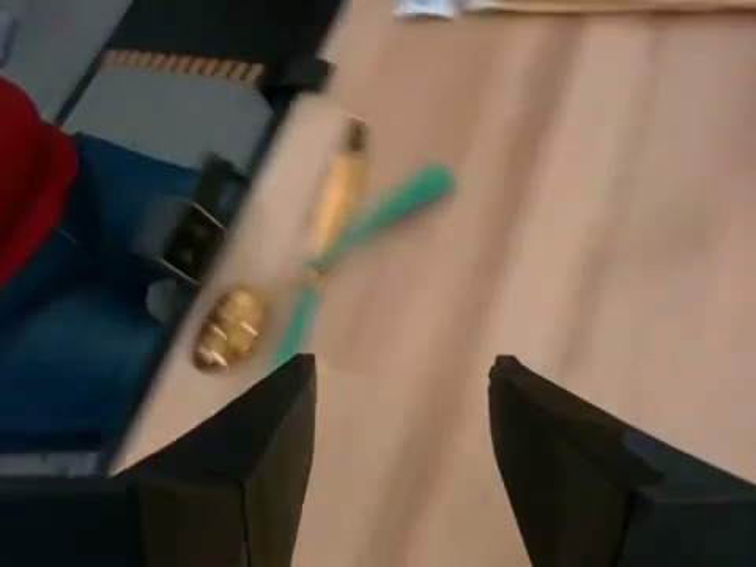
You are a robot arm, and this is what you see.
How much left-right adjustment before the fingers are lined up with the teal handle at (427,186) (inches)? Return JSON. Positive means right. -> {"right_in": 1.3}
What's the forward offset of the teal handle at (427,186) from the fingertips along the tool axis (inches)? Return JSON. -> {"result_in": 8.5}
